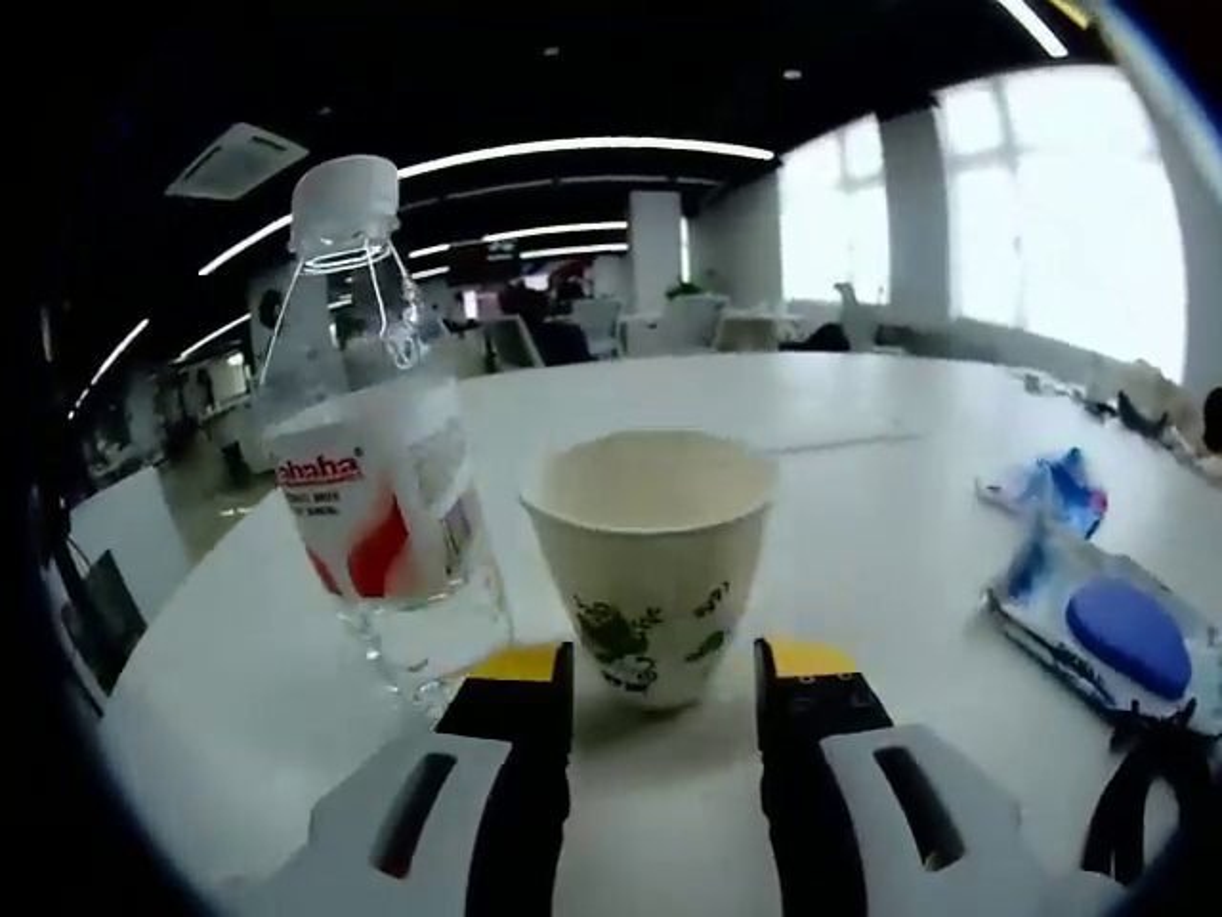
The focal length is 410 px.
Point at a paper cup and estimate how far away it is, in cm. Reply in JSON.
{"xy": [646, 516], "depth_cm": 13.5}
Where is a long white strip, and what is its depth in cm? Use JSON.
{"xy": [613, 247], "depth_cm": 530.9}
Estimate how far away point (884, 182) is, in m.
2.187
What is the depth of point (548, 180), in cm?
393.3
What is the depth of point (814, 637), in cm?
14.8
